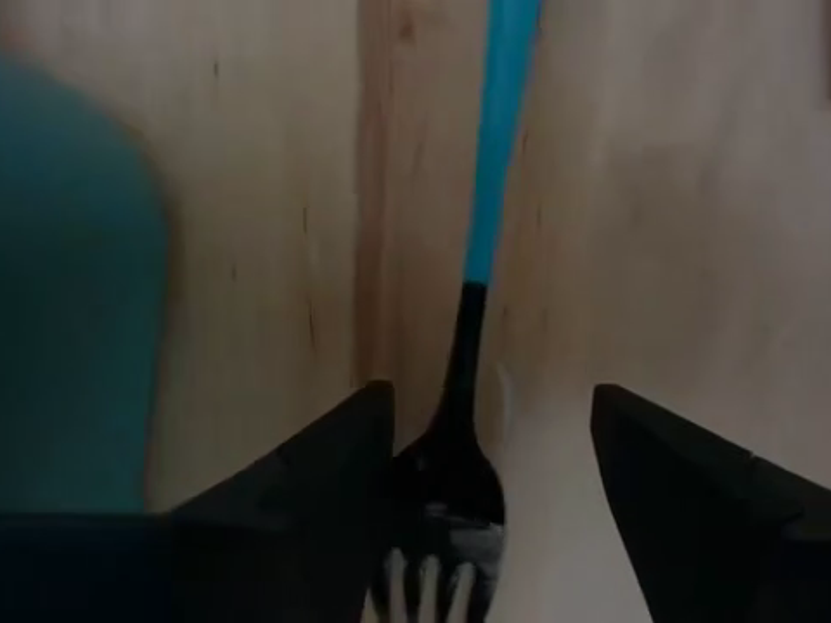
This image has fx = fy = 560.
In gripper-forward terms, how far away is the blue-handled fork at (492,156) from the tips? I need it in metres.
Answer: 0.016 m.
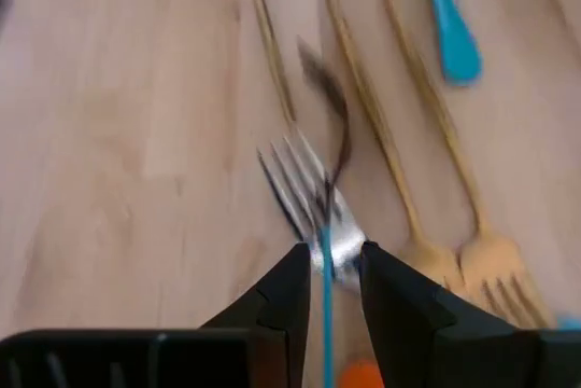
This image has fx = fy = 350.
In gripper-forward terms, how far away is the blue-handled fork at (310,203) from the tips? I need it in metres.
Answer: 0.051 m.
